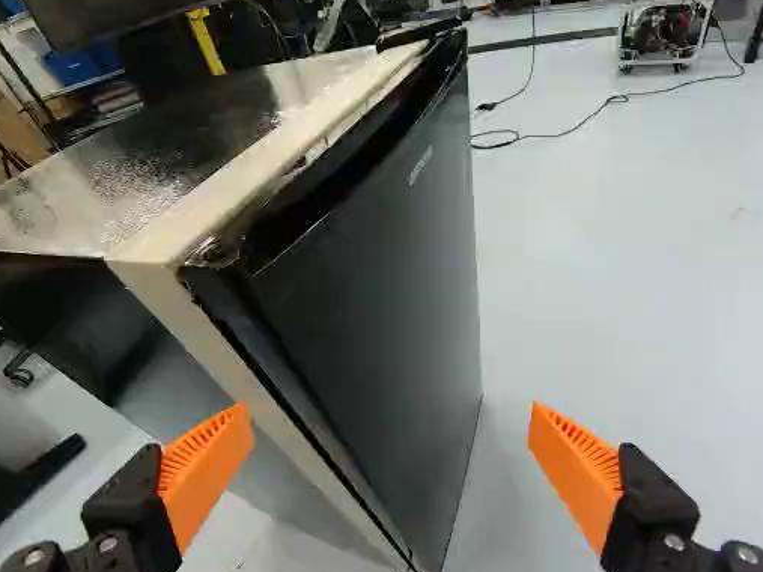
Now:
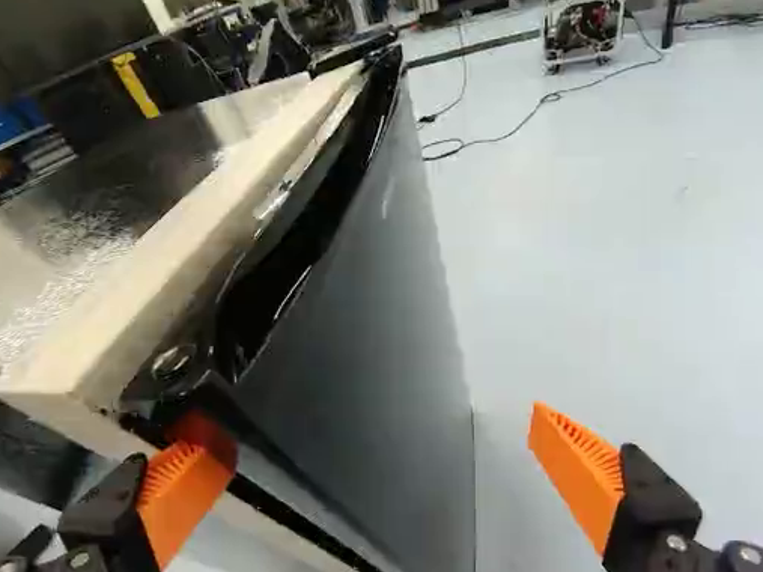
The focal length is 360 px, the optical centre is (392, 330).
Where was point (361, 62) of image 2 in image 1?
[426, 41]
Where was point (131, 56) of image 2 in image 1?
[206, 12]
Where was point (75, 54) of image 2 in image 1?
[154, 5]
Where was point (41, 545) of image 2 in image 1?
[74, 452]
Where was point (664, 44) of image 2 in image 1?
[747, 59]
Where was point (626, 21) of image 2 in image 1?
[711, 30]
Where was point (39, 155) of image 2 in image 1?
[109, 99]
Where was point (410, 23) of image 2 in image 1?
[484, 6]
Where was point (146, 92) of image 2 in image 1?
[215, 49]
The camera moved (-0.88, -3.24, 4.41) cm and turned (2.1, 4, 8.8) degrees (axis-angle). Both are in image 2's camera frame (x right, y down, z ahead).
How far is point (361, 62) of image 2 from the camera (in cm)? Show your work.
In image 1: (426, 41)
Lens distortion: small
With the camera's turn undone = (426, 41) rotated by (-2.1, -4, -8.8) degrees = (358, 62)
Parallax in x = 358 − 361 = -3 px, too small to triangulate
Depth by eye ≈ 37.5 cm
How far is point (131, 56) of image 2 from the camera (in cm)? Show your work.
In image 1: (206, 12)
Lens distortion: too large to triangulate
Depth by eye ≈ 318.0 cm
